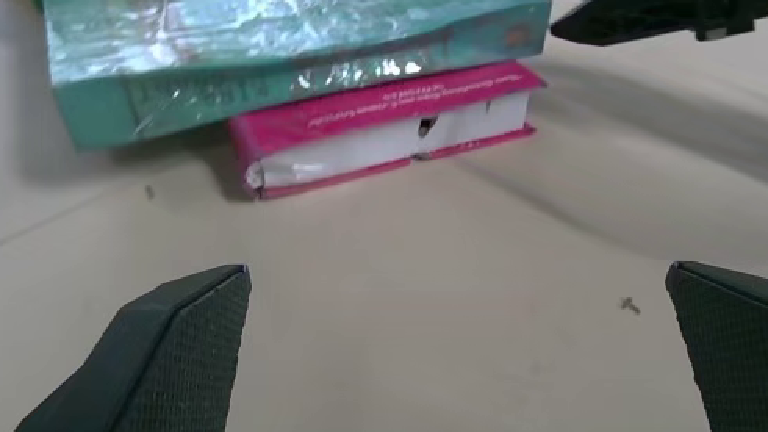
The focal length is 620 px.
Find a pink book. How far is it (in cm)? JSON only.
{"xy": [307, 144], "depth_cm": 26.2}
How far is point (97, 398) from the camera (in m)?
0.06
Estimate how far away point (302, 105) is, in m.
0.28
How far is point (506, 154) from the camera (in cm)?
30.6
